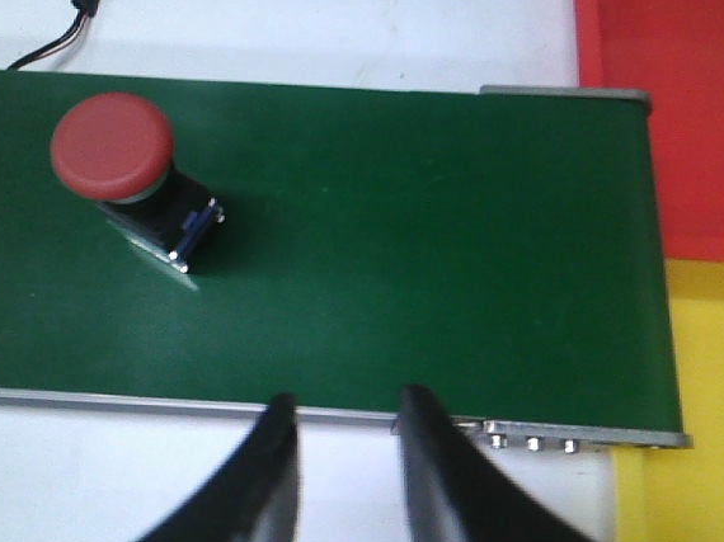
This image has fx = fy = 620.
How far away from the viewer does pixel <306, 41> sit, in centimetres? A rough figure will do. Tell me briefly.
Measured from the camera, pixel <306, 41> is 37 centimetres away.

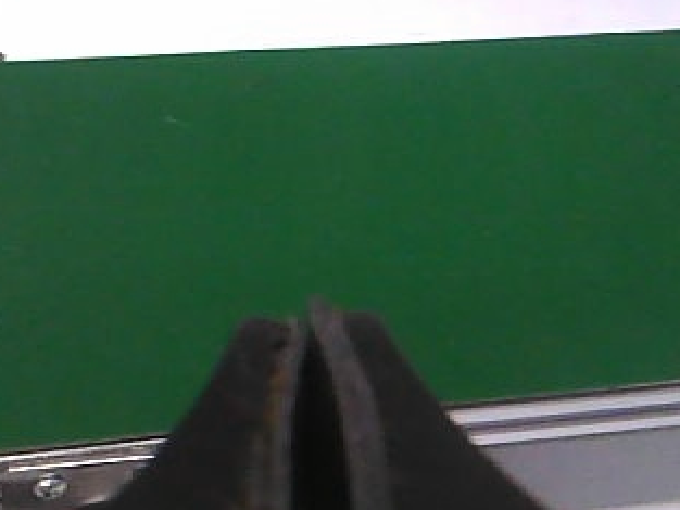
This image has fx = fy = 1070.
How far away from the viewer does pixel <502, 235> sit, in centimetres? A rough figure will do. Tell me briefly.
Measured from the camera, pixel <502, 235> is 34 centimetres away.

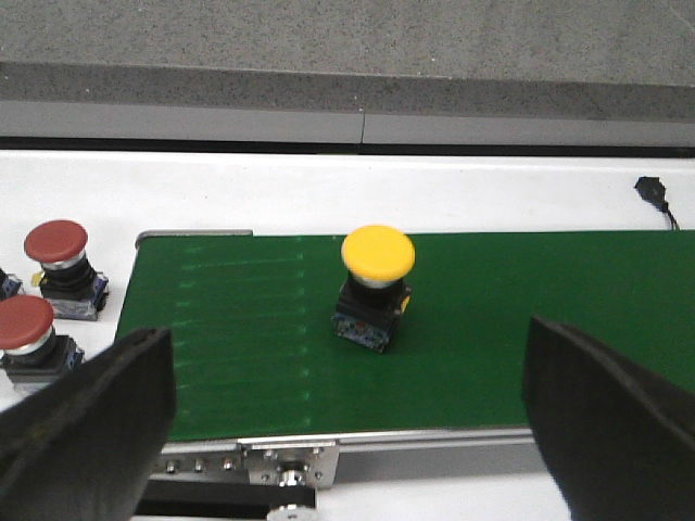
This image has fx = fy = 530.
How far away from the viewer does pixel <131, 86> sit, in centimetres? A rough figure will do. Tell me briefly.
Measured from the camera, pixel <131, 86> is 49 centimetres away.

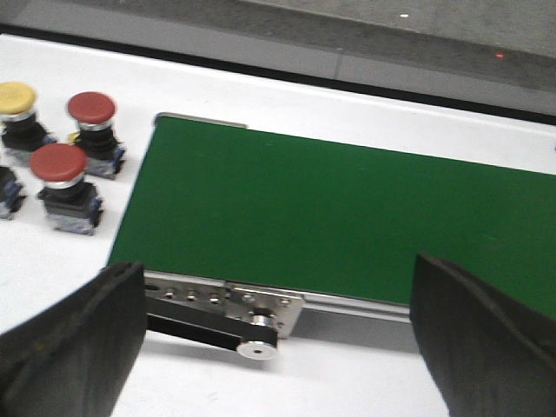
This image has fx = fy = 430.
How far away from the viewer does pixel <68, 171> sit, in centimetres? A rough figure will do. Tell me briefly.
Measured from the camera, pixel <68, 171> is 31 centimetres away.

